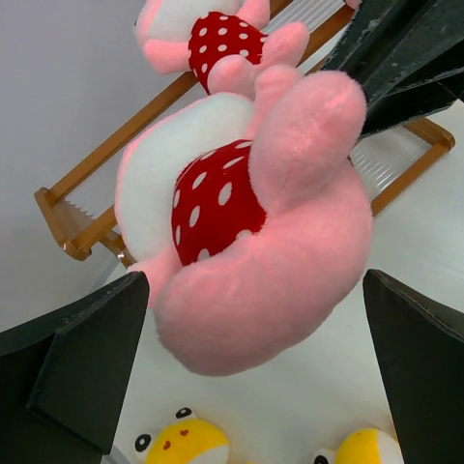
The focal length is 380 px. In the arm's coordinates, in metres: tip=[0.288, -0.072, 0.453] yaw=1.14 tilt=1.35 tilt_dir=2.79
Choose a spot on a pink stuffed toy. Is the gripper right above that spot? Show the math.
Pink stuffed toy: at (211, 38)
Spot straight below the gripper: (367, 381)
Error right in the picture ≈ -0.067 m
Error up in the picture ≈ 0.264 m
Picture right, in the arm's axes = (cos(yaw), sin(yaw)) = (cos(1.14), sin(1.14)) = (0.418, 0.909)
Picture up, in the arm's axes = (-sin(yaw), cos(yaw)) = (-0.909, 0.418)
Move = error right × picture right + error up × picture up = -0.067 × (0.418, 0.909) + 0.264 × (-0.909, 0.418) = (-0.268, 0.049) m
Target = tip + move = (0.288, -0.072) + (-0.268, 0.049) = (0.020, -0.023) m
Distance to move = √((-0.268)² + 0.049²) = 0.272 m
Lined up (within 0.02 m)? 0.272 ≥ 0.02, so no
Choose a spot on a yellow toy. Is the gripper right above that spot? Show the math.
Yellow toy: at (191, 440)
Spot straight below the gripper: (367, 381)
Error right in the picture ≈ -0.223 m
Error up in the picture ≈ -0.072 m
Picture right, in the arm's axes = (cos(yaw), sin(yaw)) = (cos(1.14), sin(1.14)) = (0.418, 0.909)
Picture up, in the arm's axes = (-sin(yaw), cos(yaw)) = (-0.909, 0.418)
Move = error right × picture right + error up × picture up = -0.223 × (0.418, 0.909) + (-0.072) × (-0.909, 0.418) = (-0.028, -0.233) m
Target = tip + move = (0.288, -0.072) + (-0.028, -0.233) = (0.260, -0.305) m
Distance to move = √((-0.028)² + (-0.233)²) = 0.235 m
Lined up (within 0.02 m)? 0.235 ≥ 0.02, so no
